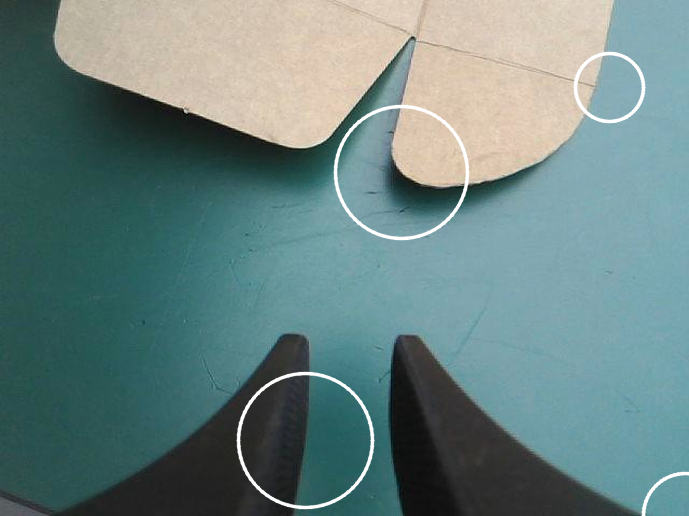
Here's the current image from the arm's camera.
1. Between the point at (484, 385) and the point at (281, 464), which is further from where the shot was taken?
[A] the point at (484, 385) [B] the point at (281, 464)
A
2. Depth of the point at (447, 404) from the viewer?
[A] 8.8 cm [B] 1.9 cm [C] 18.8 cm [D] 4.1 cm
A
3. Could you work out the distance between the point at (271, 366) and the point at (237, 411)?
1.6 cm
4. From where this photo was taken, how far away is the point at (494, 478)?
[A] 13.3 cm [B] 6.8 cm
B
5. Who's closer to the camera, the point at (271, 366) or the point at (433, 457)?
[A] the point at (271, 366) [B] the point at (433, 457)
B
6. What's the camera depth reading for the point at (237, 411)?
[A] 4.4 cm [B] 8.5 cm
B
